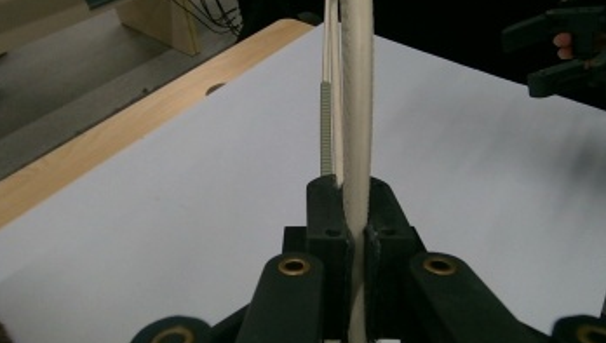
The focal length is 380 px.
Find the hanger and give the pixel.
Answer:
(357, 107)

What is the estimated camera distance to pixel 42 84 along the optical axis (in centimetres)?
162.1

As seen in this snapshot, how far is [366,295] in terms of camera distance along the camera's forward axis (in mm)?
81

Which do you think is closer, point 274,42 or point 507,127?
point 507,127

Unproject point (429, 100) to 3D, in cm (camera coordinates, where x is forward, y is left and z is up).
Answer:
(51.4, -17.1, 9.7)

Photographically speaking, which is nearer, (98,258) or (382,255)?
(382,255)

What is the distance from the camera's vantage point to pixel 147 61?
5.673ft

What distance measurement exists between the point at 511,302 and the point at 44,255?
43.0 cm

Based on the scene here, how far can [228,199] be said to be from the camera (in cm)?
40.2

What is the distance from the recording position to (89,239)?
0.371 meters

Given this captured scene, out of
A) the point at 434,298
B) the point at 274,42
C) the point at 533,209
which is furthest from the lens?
the point at 274,42

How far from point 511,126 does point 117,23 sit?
2.061 meters

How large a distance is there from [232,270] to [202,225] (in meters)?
0.062

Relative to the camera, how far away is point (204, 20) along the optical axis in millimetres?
1774

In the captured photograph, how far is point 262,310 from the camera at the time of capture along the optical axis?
6.0 centimetres

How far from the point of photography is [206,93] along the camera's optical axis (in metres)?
0.564

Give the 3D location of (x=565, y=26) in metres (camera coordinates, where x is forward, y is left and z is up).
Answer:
(0.358, -0.248, 0.137)

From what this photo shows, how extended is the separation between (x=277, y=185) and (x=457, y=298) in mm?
356
